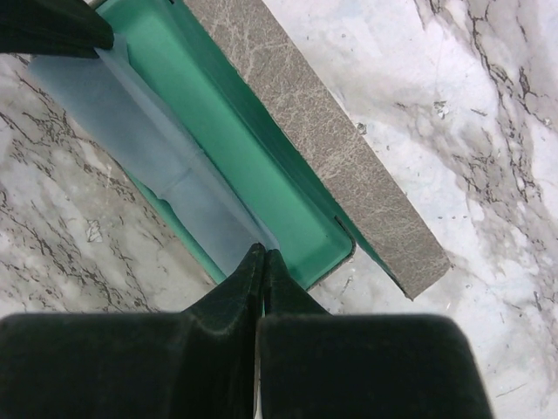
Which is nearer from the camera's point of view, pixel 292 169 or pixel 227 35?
pixel 227 35

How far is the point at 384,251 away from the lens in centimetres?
9.7

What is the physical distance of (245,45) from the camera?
0.288 ft

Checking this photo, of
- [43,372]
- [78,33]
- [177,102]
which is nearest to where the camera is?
[43,372]

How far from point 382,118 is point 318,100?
0.098m

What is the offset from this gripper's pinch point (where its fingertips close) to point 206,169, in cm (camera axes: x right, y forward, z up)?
(-2.7, 0.0, 3.8)

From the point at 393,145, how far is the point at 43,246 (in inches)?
7.38

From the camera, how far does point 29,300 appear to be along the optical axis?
0.571 feet

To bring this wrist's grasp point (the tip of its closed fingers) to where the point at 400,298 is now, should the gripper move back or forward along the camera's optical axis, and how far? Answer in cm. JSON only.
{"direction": "forward", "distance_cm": 4.0}

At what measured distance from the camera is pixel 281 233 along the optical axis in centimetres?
17.5

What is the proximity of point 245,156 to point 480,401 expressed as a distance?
15.1cm

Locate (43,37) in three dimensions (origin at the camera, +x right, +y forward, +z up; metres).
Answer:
(-0.075, 0.107, 0.055)

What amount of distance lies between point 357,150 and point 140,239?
0.128 meters

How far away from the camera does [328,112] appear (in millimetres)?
91

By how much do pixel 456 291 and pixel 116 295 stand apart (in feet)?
0.607

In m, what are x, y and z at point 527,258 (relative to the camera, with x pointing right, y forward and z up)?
(0.139, 0.191, -0.027)

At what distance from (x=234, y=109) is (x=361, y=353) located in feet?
0.502

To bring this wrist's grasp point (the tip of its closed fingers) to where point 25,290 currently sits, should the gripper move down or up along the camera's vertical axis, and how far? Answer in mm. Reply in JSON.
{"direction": "down", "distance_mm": 21}

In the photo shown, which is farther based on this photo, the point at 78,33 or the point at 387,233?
the point at 78,33

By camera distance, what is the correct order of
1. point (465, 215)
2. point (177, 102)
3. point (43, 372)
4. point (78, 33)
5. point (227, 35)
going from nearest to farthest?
point (43, 372) → point (227, 35) → point (78, 33) → point (177, 102) → point (465, 215)

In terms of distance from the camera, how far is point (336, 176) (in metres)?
0.093

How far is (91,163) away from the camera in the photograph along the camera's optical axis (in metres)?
0.169

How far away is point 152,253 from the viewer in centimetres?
17.6

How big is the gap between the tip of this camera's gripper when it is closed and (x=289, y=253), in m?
0.028

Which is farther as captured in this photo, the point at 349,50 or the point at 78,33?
the point at 349,50

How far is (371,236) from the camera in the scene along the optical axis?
0.096m

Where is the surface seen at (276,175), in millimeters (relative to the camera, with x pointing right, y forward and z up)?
(-2, 170, 18)
